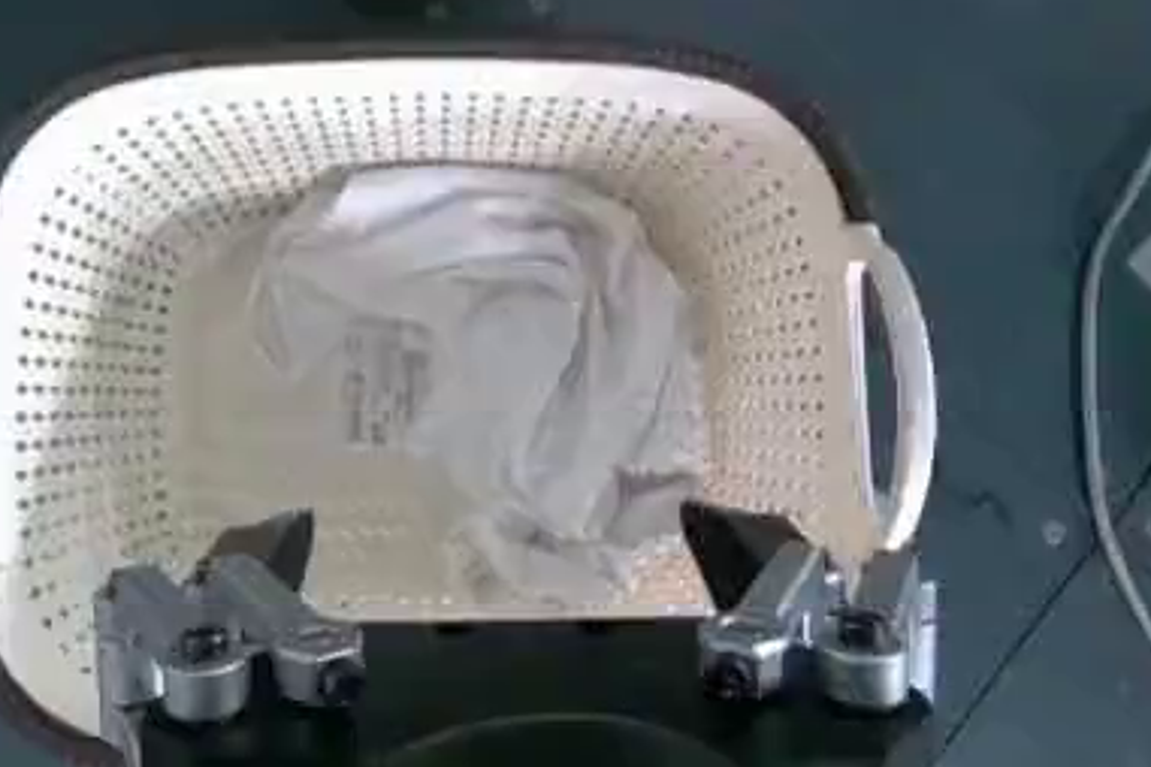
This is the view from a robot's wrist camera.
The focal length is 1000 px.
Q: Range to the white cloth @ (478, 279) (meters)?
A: ~0.520 m.
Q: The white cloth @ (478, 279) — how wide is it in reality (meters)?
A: ~0.245 m.
